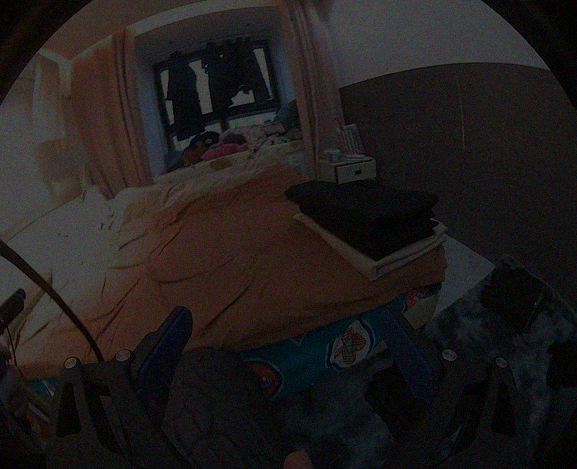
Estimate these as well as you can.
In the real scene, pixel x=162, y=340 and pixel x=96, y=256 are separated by 34.9 inches, point to point.
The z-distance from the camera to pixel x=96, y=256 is 25.6 inches.
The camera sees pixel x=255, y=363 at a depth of 18.9 inches.
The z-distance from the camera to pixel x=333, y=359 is 20.9 inches.
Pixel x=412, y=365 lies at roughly 2.7 inches from the camera.
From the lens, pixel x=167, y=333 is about 3.1 inches away.
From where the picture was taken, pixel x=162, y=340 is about 2.9 inches away.
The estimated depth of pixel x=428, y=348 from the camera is 2.7 inches.
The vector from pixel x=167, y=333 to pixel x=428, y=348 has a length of 4.2 inches.
